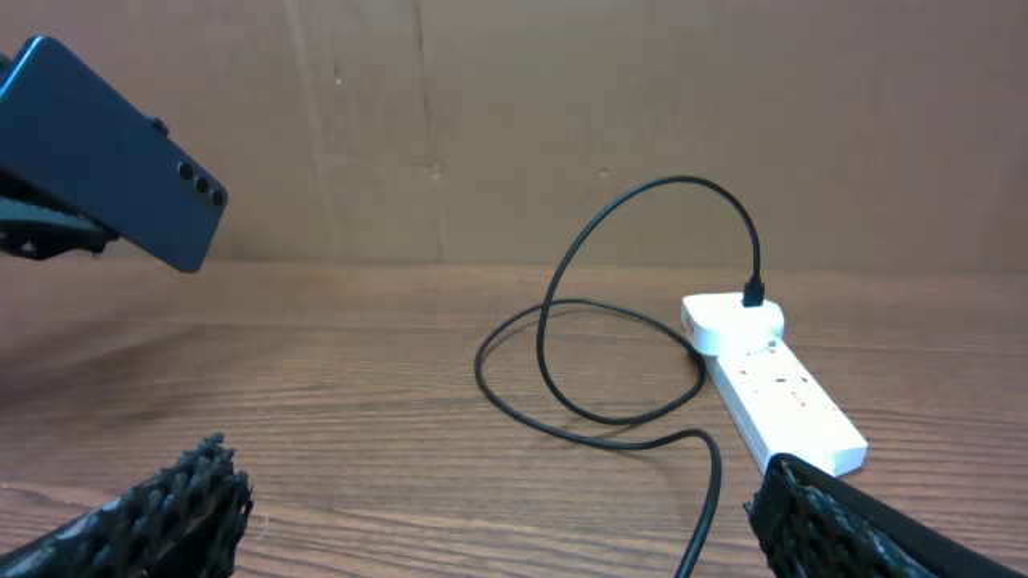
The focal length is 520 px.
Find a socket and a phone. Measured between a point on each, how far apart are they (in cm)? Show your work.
Socket: pixel (771, 386), depth ≈ 35.9 cm
Phone: pixel (103, 153), depth ≈ 33.0 cm
Gap across the image ≈ 46.7 cm
Depth gap = 35.9 - 33.0 = 2.9 cm
Straight-line distance = √(gap across the image² + depth gap²) = √(46.7² + 2.9²) = 46.8 cm
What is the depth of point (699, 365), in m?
0.429
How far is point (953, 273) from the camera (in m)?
0.561
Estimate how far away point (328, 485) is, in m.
0.332
